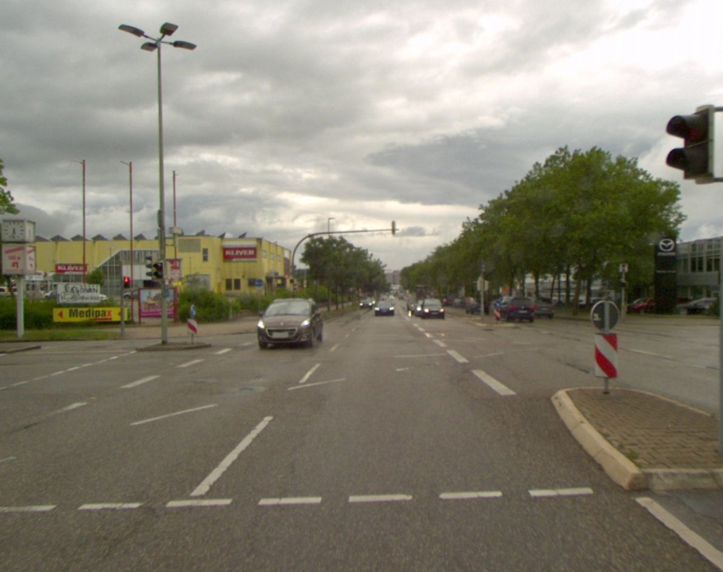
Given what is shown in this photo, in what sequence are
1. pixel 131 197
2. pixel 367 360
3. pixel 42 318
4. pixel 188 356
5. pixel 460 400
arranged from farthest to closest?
pixel 131 197 → pixel 42 318 → pixel 188 356 → pixel 367 360 → pixel 460 400

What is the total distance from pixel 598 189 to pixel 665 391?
36.0 metres

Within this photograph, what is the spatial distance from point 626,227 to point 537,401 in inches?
1598

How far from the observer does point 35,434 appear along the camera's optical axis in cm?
758

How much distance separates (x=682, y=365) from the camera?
12027mm

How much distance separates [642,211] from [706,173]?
40694mm

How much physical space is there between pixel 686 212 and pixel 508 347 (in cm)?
3383

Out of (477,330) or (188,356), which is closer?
(188,356)

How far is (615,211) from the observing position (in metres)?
38.6

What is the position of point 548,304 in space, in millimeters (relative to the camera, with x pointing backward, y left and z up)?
(-40842, -14162, -1417)

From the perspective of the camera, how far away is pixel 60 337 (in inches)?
1023

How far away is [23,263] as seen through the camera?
2519 centimetres

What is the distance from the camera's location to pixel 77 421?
836 cm

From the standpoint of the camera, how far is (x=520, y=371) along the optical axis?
11.6 meters

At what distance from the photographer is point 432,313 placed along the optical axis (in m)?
40.5

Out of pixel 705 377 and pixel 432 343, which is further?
pixel 432 343

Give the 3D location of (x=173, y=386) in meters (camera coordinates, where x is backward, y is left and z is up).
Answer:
(-11.24, 3.76, -2.04)

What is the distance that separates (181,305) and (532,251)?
2563 centimetres

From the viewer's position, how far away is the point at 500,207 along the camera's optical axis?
180 ft

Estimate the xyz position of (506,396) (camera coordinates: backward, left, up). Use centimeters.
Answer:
(-873, -235, -178)

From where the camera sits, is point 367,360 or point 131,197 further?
point 131,197

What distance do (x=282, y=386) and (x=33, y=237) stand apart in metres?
20.8

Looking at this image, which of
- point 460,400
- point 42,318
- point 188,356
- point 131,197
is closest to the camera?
point 460,400
